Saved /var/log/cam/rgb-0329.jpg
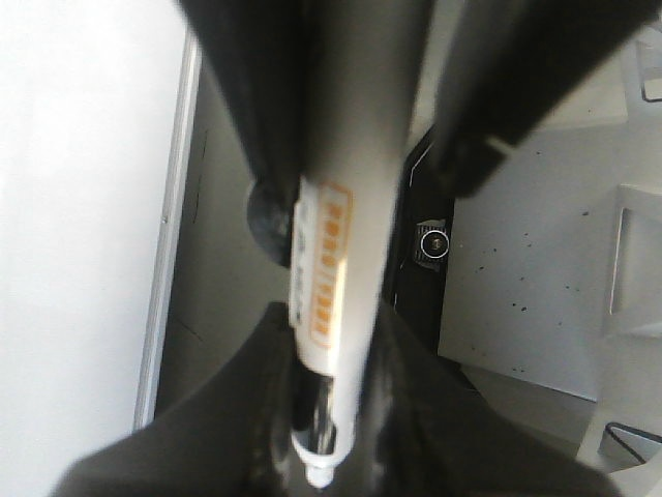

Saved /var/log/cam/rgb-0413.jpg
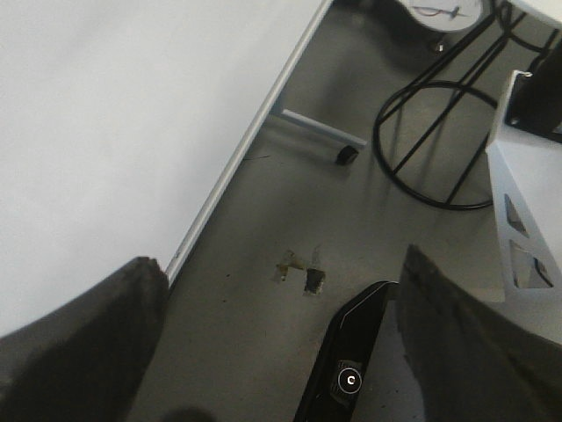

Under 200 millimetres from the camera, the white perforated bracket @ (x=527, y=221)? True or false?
False

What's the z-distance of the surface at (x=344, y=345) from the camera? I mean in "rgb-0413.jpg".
Roughly 957 millimetres

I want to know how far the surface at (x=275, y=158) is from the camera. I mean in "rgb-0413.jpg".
Roughly 1281 millimetres

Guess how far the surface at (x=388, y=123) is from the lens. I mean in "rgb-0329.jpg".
Roughly 65 millimetres

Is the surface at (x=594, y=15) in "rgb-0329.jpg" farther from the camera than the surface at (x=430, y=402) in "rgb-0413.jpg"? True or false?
False

